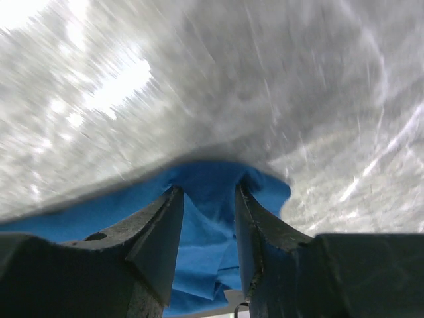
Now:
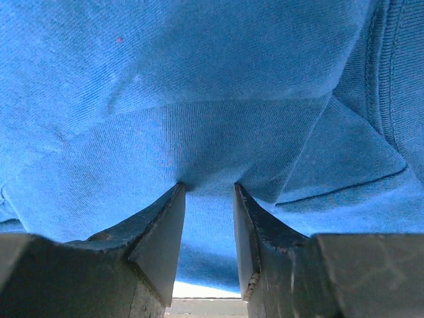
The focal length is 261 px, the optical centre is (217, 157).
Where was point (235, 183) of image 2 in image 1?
moved
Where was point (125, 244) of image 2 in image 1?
on the gripper
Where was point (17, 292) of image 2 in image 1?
on the gripper
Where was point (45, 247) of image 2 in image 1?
on the gripper
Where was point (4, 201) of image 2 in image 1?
out of view
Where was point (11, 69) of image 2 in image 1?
out of view
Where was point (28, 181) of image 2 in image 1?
out of view
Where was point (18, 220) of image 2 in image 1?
out of view
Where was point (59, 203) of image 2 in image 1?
out of view
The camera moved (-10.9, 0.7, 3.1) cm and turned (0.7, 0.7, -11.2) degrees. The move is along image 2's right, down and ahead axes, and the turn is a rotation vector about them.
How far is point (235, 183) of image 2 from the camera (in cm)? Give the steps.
In image 1: it moved, so can't triangulate
Depth ≈ 14.2 cm
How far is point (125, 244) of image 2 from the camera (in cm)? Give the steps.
In image 1: it moves with the camera, so can't triangulate
Depth ≈ 6.4 cm
